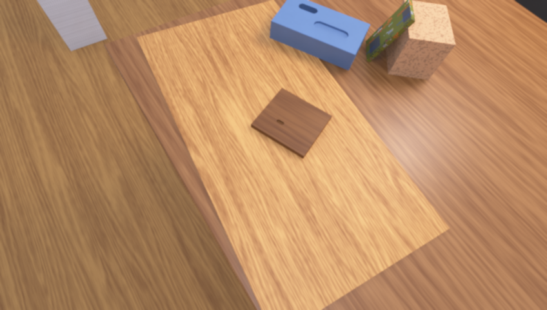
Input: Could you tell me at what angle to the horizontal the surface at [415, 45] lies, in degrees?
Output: 90
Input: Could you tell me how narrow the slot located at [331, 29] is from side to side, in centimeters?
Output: 2.1
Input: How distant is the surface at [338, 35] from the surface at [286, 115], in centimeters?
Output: 20.0
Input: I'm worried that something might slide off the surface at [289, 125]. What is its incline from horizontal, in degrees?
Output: 0
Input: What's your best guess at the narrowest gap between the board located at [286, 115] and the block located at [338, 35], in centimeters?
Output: 11.0
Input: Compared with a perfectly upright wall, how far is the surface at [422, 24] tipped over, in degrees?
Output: 90
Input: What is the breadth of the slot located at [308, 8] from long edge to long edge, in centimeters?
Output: 1.7
